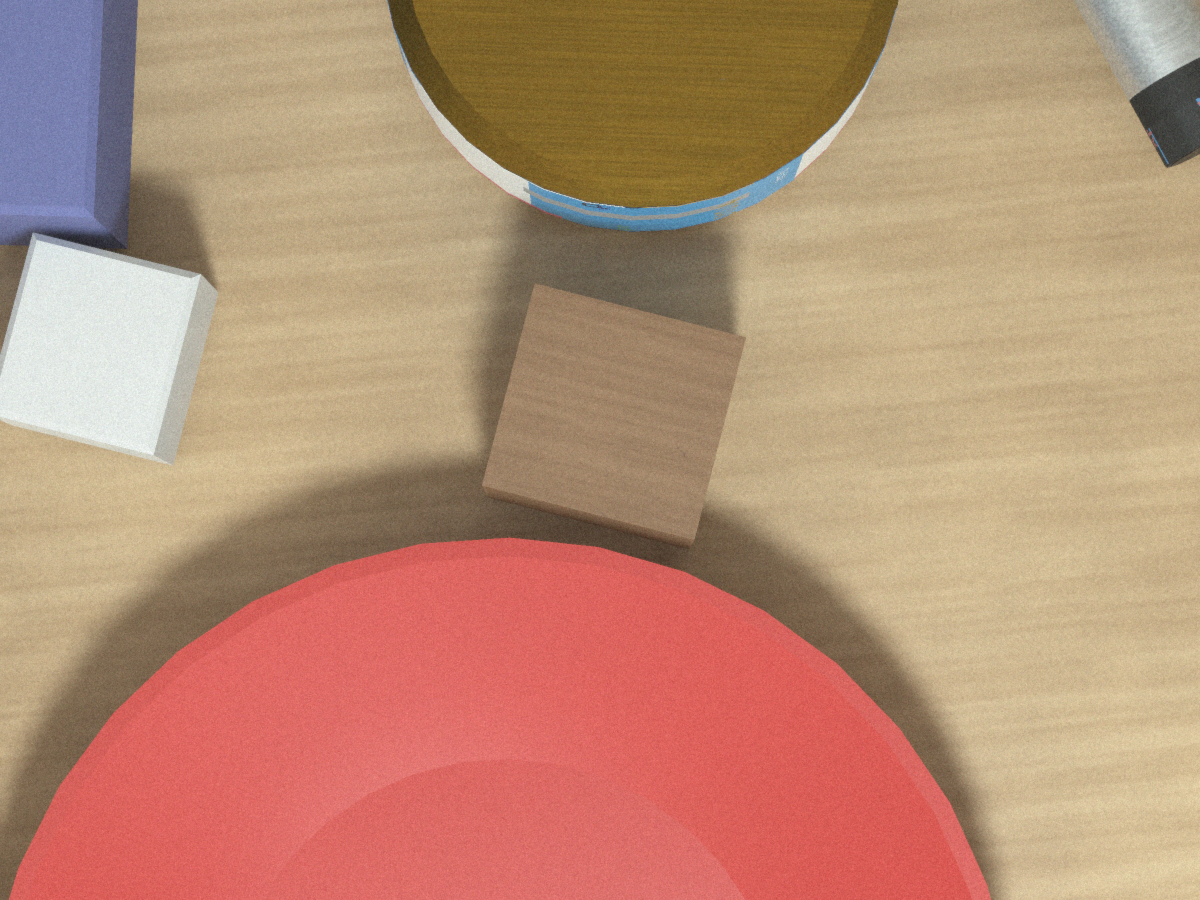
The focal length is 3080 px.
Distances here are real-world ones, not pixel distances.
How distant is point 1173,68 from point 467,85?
0.388 feet

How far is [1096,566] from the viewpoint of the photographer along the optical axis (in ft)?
1.72

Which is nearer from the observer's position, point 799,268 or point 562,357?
point 562,357

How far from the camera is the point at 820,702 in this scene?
501 mm

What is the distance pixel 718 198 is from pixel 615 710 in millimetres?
87

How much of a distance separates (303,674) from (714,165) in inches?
4.22

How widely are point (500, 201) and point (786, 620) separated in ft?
0.28

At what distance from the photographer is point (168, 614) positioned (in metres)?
0.52

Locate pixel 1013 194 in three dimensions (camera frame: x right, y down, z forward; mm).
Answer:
(71, -44, 530)

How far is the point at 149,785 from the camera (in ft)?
1.65

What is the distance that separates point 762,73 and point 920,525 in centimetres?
8.4

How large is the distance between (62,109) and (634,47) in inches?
3.63

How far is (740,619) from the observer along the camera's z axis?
1.641ft

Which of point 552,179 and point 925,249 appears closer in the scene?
point 552,179

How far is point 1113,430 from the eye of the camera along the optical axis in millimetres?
527

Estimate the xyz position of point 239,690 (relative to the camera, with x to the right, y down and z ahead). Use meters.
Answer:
(-0.059, 0.039, 0.505)

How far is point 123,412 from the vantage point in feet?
1.65

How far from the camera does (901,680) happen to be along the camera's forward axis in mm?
524

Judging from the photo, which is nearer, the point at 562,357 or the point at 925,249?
the point at 562,357

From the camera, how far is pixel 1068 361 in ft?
1.73

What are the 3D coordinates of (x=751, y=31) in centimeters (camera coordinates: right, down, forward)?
(2.4, -6.7, 49.7)
